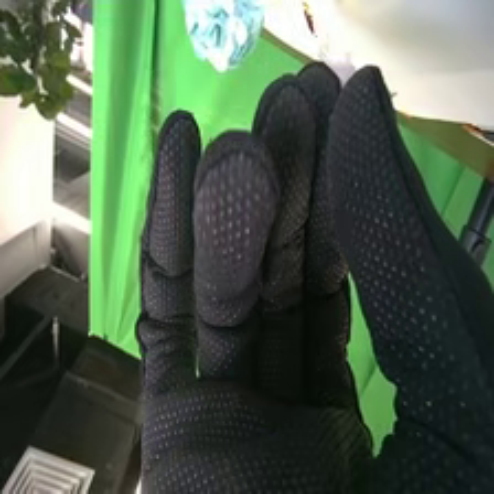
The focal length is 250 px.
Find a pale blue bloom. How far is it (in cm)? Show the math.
Pixel: (223, 27)
Edge pixels: (190, 36), (256, 36)
Span in pixels = 256 − 190 = 66 px
True span ≈ 3.7 cm
Depth = focal length × true span / span in pixels = 250 × 3.7 / 66 = 14.0 cm
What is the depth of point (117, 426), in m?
1.88
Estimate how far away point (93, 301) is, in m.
1.28
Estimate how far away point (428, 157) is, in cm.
111.0
